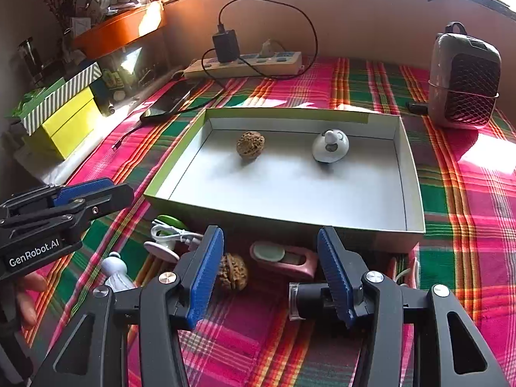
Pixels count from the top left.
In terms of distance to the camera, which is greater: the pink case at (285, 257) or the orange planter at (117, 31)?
orange planter
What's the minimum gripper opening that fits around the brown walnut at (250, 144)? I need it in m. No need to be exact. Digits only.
0.03
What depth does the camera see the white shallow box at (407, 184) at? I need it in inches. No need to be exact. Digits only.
8
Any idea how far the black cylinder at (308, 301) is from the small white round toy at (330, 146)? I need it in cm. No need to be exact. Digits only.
15
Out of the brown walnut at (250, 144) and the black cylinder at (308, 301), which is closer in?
black cylinder
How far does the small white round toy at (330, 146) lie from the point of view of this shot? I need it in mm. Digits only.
234
